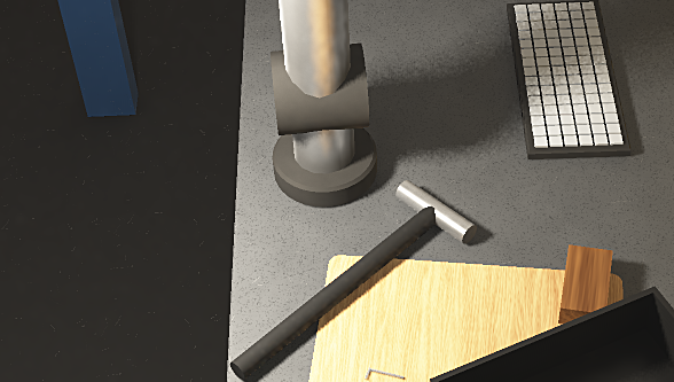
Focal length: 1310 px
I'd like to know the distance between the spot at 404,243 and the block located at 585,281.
approx. 0.7 ft
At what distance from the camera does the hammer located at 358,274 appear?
approx. 5.0 ft
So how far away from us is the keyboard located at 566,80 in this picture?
approx. 5.8 ft
